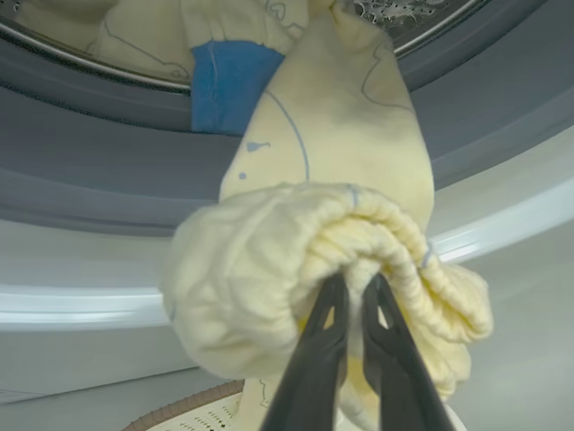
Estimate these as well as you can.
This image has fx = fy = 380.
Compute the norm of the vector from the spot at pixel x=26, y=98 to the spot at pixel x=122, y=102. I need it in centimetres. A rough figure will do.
Approximately 5 cm.
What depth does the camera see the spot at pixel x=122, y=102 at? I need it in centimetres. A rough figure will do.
Approximately 27 cm.
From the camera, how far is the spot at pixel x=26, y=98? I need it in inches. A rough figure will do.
Approximately 10 in.
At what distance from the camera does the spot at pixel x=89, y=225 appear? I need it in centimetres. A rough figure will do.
Approximately 22 cm.
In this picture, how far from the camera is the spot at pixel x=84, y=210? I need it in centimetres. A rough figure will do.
Approximately 22 cm.
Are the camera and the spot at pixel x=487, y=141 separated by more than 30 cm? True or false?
False.
